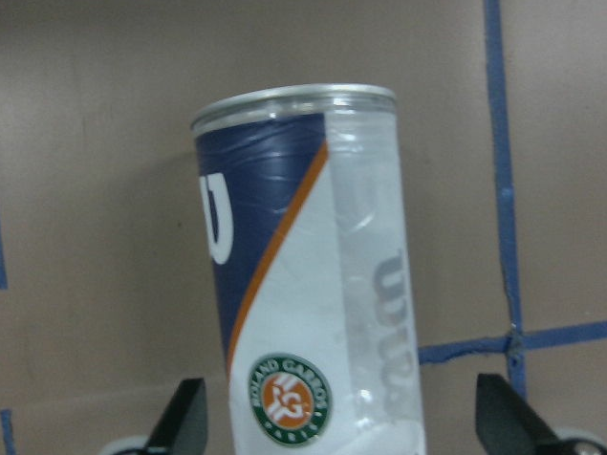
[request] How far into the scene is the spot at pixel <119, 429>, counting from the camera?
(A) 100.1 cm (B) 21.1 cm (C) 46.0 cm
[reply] B
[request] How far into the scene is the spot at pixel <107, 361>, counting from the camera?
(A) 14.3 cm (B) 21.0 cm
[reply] B
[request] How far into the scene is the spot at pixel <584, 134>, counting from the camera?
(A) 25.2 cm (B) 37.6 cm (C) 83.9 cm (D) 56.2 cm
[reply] A
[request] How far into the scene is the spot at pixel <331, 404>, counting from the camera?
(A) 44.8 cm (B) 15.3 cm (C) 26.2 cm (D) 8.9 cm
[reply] B
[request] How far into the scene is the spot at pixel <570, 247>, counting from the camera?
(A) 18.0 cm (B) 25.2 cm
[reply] B
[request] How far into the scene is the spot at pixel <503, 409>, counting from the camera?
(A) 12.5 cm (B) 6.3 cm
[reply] A
